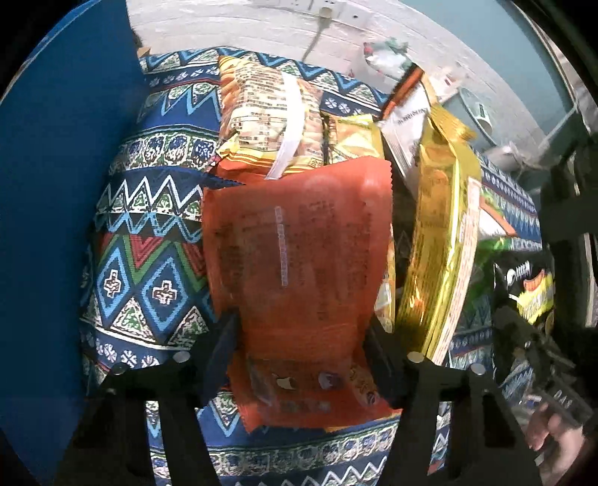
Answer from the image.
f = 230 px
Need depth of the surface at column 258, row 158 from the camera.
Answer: As far as I can tell, the surface at column 258, row 158 is 11.5 cm from the camera.
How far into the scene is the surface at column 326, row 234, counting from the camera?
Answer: The camera is separated from the surface at column 326, row 234 by 10.4 cm.
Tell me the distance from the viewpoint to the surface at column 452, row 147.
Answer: The surface at column 452, row 147 lies at roughly 10.2 cm from the camera.
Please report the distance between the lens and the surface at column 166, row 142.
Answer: From the lens, the surface at column 166, row 142 is about 12.0 cm away.
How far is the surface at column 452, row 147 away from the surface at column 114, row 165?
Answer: The surface at column 452, row 147 and the surface at column 114, row 165 are 21.9 cm apart.
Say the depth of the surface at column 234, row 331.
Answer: Along the camera's viewing axis, the surface at column 234, row 331 is 9.8 cm out.
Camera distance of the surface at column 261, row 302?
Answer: The surface at column 261, row 302 has a depth from the camera of 10.5 cm.
